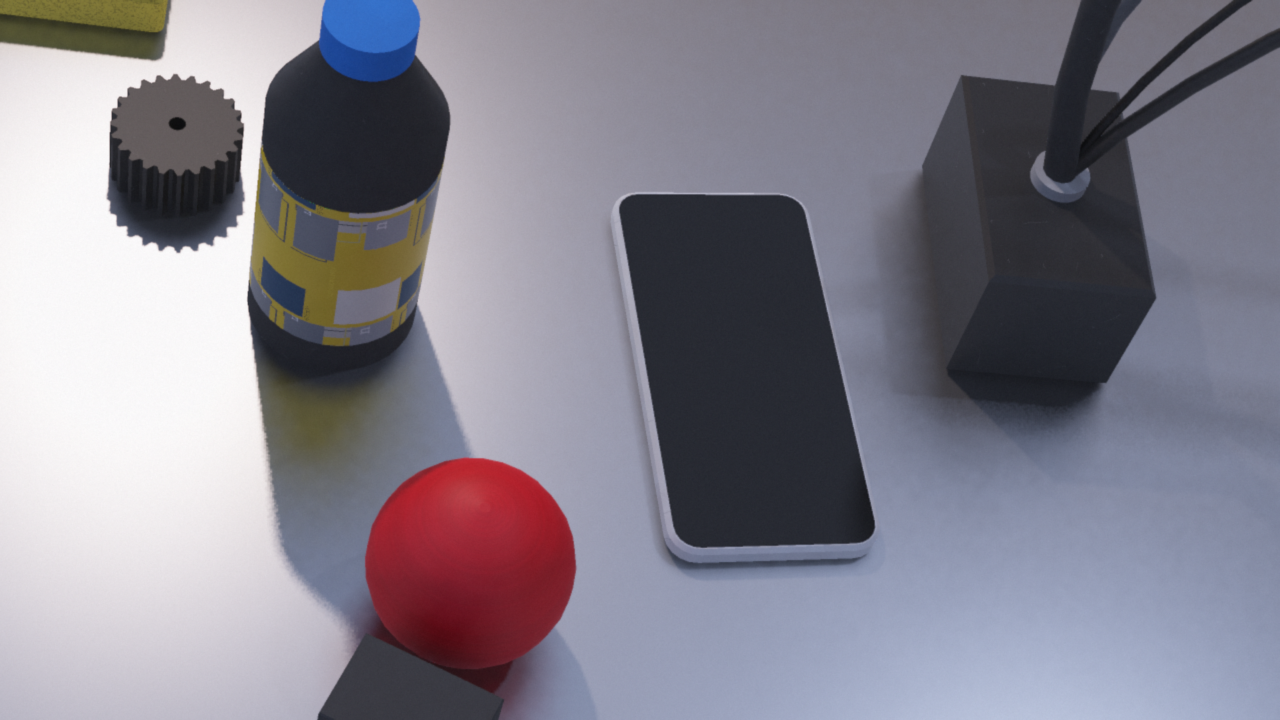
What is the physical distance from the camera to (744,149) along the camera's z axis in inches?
37.29

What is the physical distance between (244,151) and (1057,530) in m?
0.325

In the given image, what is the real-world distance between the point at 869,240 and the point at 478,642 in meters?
0.260

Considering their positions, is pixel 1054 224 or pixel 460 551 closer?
pixel 460 551

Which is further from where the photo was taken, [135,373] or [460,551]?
[135,373]

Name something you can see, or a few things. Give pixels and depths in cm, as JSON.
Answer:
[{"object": "bottle", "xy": [347, 189], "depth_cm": 77.3}, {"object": "gear", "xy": [175, 145], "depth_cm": 86.7}]

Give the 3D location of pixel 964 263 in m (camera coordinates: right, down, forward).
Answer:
(0.117, -0.035, 0.889)

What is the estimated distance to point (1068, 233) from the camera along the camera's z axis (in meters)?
0.875

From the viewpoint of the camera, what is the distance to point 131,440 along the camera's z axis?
82.1cm

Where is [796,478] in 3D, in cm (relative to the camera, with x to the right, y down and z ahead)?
(5.4, 4.1, 85.2)

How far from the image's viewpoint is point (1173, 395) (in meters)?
0.915

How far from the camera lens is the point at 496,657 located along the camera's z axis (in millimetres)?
763

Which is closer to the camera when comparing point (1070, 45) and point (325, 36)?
point (325, 36)

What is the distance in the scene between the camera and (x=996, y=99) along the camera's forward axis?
0.907 m

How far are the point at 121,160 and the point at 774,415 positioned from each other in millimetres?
247

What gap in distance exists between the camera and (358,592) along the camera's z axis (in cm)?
80.4

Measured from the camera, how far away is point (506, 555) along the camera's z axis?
2.455 feet

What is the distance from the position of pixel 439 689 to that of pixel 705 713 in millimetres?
106
